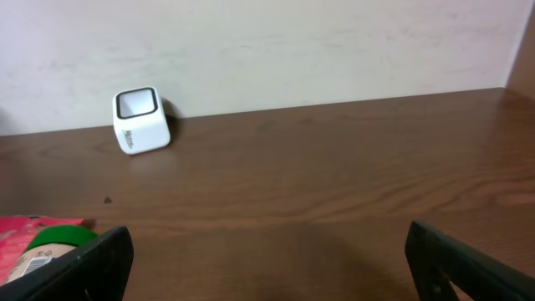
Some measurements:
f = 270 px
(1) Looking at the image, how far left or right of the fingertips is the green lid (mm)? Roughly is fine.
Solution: left: 178
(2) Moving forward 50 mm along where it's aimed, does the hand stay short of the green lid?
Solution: yep
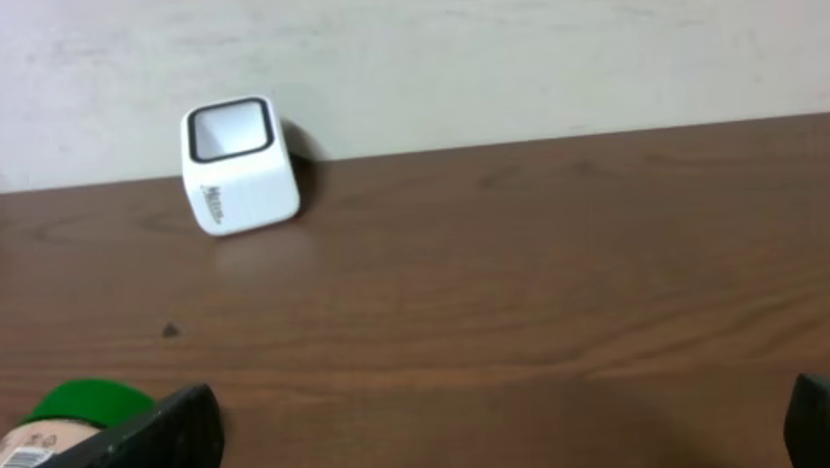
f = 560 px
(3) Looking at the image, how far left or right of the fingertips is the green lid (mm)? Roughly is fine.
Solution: left: 180
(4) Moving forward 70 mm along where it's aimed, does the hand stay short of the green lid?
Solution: yep
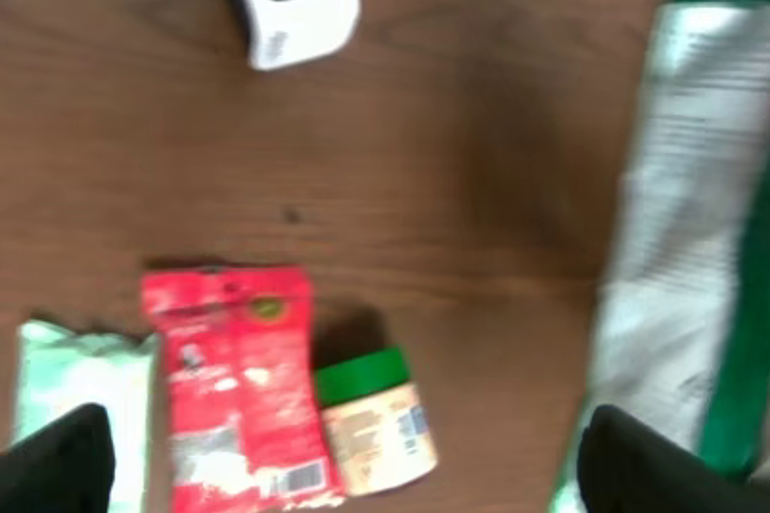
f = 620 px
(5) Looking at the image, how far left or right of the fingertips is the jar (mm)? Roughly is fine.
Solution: right: 23
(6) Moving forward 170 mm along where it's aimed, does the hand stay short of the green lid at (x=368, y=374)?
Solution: yep
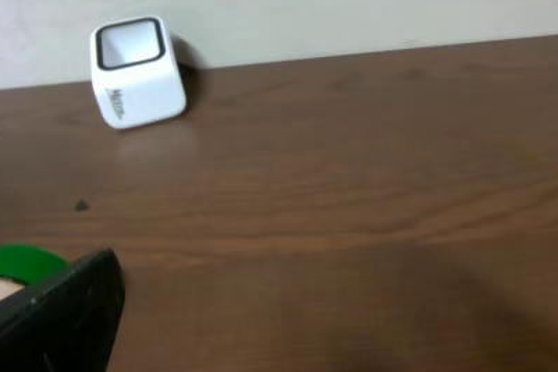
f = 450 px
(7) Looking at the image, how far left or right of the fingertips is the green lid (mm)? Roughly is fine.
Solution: left: 181
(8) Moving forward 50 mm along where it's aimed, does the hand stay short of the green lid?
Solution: yep
